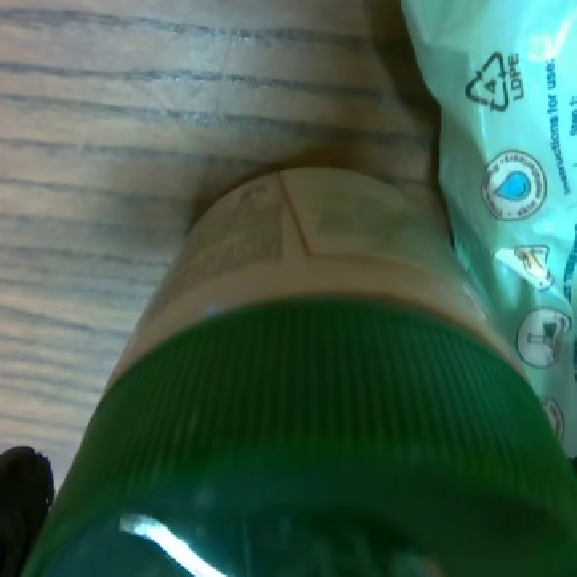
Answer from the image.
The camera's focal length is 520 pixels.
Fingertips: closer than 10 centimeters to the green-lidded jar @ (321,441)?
Yes

